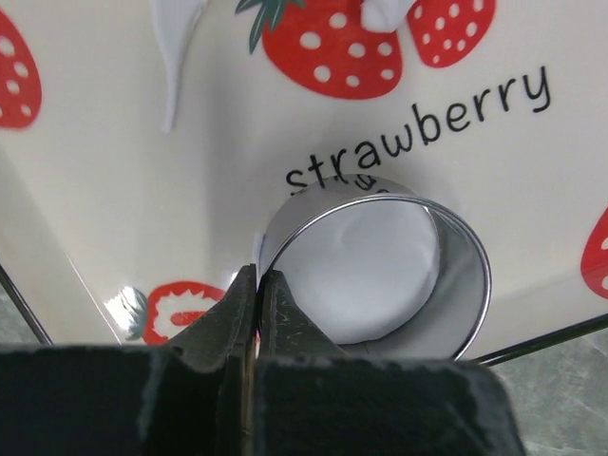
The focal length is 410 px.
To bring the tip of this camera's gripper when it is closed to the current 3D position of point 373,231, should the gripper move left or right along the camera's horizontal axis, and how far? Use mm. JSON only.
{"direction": "right", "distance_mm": 42}

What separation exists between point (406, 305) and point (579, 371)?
0.100m

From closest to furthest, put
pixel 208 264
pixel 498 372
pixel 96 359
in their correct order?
pixel 96 359
pixel 208 264
pixel 498 372

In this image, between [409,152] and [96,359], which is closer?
[96,359]

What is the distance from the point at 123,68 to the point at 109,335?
117 millimetres

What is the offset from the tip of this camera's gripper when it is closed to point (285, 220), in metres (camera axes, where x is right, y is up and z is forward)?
(0.006, 0.021, 0.012)

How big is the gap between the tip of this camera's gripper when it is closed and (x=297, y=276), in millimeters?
27

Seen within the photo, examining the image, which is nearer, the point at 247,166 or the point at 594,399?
the point at 247,166

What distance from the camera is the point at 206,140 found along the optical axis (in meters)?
0.161

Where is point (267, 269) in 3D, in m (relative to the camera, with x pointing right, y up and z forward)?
(-0.013, -0.014, 0.139)

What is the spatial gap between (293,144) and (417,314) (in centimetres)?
9.1

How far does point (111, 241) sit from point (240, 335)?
0.112 meters

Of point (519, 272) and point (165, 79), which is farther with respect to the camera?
point (519, 272)

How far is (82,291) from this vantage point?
0.581 ft

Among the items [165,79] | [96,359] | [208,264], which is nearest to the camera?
[96,359]

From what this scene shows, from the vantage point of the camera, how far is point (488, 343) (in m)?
0.193

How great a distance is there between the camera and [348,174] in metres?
0.168

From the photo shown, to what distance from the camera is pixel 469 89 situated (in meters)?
0.160

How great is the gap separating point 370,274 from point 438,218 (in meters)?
0.035

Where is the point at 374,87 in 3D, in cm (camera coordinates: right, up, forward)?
(2.7, 5.4, 15.8)

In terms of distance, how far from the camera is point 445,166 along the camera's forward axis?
0.169 m

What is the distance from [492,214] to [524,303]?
0.152 feet

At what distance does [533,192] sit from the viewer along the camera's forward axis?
0.570 ft

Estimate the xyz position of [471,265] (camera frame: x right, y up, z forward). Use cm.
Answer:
(6.5, -1.5, 16.3)

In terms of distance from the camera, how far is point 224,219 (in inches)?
6.73

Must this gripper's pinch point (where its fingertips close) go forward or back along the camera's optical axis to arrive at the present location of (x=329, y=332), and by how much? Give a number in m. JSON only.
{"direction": "forward", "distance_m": 0.035}

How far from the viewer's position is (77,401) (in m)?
0.030
